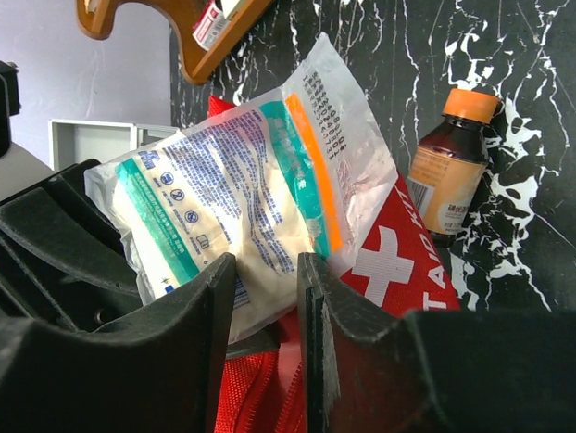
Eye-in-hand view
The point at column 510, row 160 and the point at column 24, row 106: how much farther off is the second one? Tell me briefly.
The gap is 349mm.
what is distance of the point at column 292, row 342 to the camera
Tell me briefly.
Roughly 147mm.
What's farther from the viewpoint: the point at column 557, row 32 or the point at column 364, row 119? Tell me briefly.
The farther one is the point at column 557, row 32.
